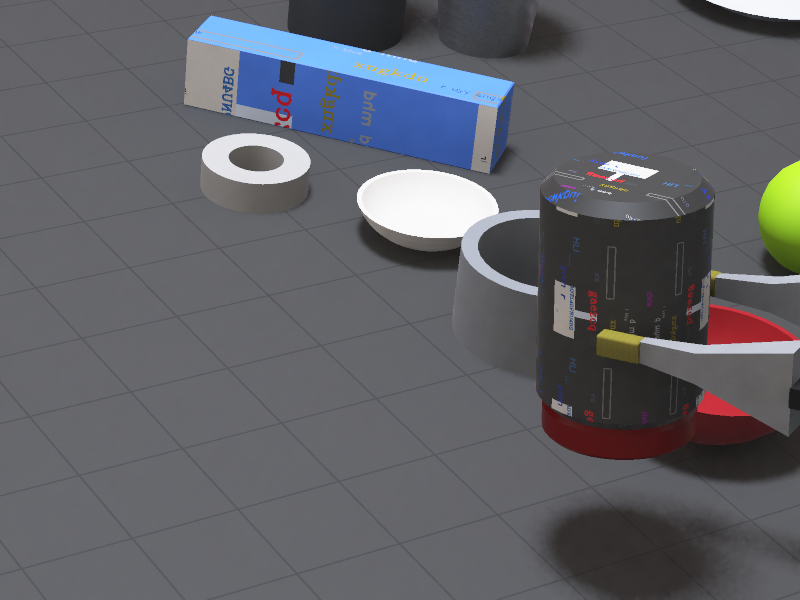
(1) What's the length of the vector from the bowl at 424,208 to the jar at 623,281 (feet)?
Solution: I'd say 1.2 ft.
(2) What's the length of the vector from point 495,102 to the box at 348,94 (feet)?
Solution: I'd say 0.3 ft.
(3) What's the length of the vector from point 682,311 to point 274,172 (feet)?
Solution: I'd say 1.3 ft.
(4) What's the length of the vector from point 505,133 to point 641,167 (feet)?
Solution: I'd say 1.3 ft.
